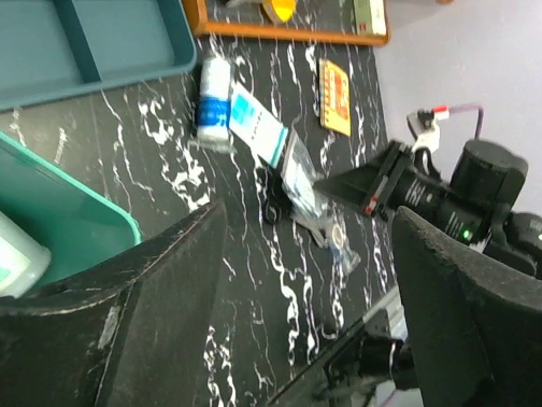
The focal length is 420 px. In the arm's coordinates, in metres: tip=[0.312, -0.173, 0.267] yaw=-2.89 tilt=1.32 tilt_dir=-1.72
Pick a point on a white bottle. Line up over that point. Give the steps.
White bottle: pixel (12, 262)
Going straight down, the gripper lands at: (30, 228)
Gap right in the image ≈ -0.007 m
Gap up in the image ≈ -0.021 m
Image right, in the arm's axes = (cos(yaw), sin(yaw)) = (cos(-2.89), sin(-2.89)) = (-0.969, -0.249)
Image up, in the arm's axes = (-sin(yaw), cos(yaw)) = (0.249, -0.969)
Move = gap right * image right + gap up * image up = -0.007 * (-0.969, -0.249) + (-0.021) * (0.249, -0.969) = (0.002, 0.022) m
Target = tip + move = (0.312, -0.173) + (0.002, 0.022) = (0.314, -0.151) m
Distance to move = sqrt(0.002^2 + 0.022^2) = 0.022 m
Already lined up (within 0.02 m)? 0.022 >= 0.02, so no
